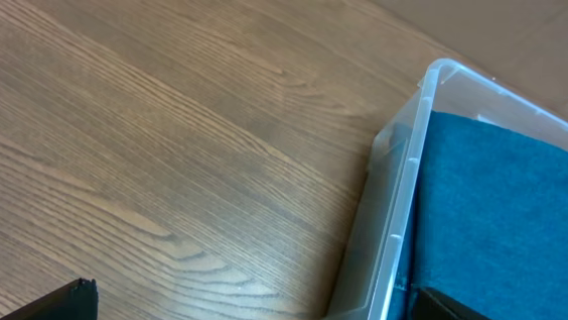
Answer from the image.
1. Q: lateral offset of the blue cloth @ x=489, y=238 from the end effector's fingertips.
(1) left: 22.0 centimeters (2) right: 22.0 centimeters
2
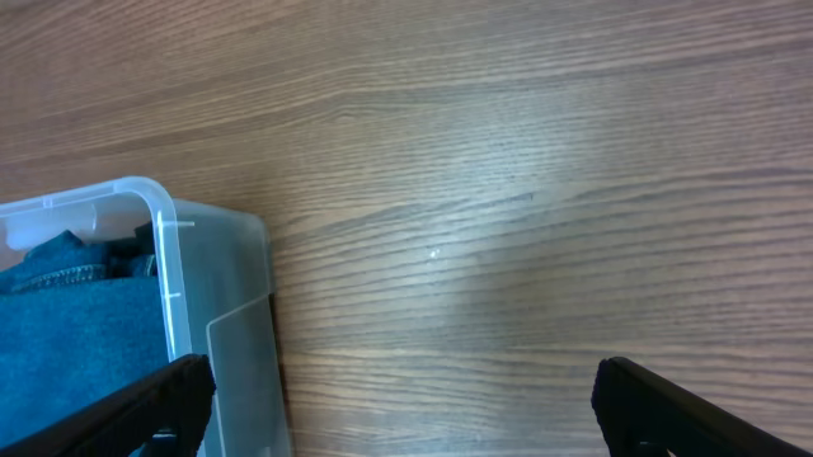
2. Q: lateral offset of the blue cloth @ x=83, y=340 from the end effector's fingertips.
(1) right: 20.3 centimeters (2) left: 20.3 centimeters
2
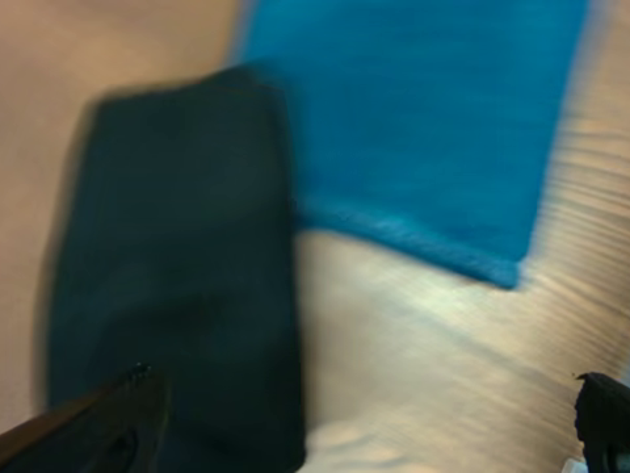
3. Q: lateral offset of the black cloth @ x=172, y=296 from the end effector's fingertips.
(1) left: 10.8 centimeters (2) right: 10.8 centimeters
1
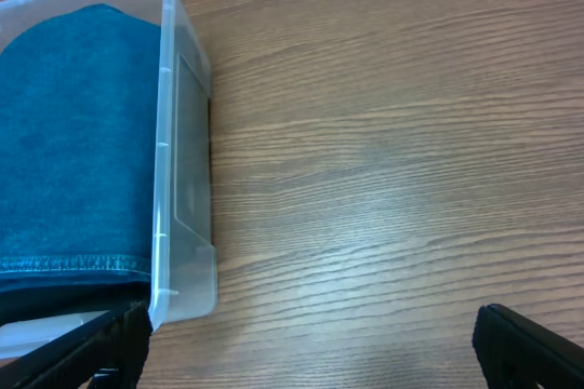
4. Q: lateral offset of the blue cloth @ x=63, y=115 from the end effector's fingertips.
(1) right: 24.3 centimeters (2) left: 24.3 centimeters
2
